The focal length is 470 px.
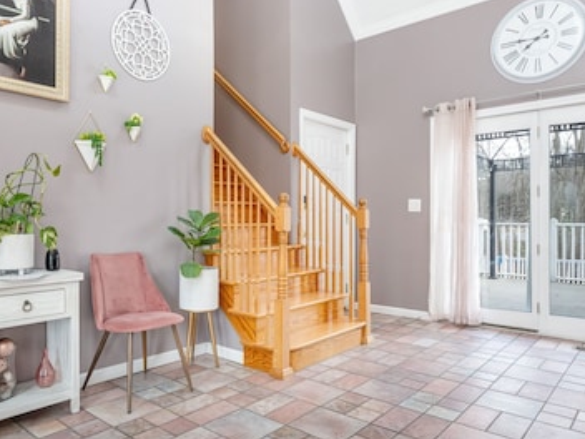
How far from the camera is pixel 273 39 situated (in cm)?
471

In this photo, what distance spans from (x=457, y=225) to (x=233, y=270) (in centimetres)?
241

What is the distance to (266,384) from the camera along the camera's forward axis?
2.97 m

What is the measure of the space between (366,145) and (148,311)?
137 inches

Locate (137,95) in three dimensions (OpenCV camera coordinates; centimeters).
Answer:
(-109, -85, 320)

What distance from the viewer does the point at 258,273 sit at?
350cm

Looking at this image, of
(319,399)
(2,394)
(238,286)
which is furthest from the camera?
(238,286)

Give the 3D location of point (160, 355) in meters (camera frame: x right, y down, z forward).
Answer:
(-0.98, 1.00, 3.32)

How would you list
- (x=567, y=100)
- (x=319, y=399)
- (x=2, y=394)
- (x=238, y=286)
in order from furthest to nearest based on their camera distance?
(x=567, y=100) → (x=238, y=286) → (x=319, y=399) → (x=2, y=394)

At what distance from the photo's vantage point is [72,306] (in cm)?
240

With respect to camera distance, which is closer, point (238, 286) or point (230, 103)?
point (238, 286)

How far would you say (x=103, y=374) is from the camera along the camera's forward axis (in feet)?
9.68

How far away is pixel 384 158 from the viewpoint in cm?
539

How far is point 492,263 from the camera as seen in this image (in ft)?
15.9

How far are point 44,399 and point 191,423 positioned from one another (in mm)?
795

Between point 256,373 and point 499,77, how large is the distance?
3593mm

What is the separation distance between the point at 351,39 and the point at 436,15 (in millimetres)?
947

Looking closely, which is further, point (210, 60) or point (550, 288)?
point (550, 288)

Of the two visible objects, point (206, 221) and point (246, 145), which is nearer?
point (206, 221)

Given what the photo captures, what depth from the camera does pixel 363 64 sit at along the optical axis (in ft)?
18.4

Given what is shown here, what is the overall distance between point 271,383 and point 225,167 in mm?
1960

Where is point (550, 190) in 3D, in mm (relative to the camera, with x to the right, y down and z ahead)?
(2323, -250, 4501)

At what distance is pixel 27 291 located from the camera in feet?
7.28
